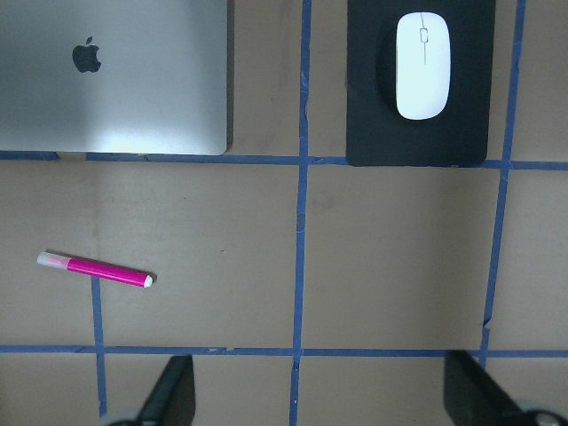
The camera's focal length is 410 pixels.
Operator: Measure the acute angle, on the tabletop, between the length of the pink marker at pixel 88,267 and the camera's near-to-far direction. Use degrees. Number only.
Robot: 72
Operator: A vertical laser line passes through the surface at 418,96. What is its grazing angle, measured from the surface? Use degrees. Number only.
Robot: 83
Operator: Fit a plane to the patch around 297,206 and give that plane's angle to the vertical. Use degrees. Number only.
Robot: 90
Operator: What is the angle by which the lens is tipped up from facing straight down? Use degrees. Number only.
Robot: 10
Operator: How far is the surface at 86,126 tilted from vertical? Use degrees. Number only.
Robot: 89
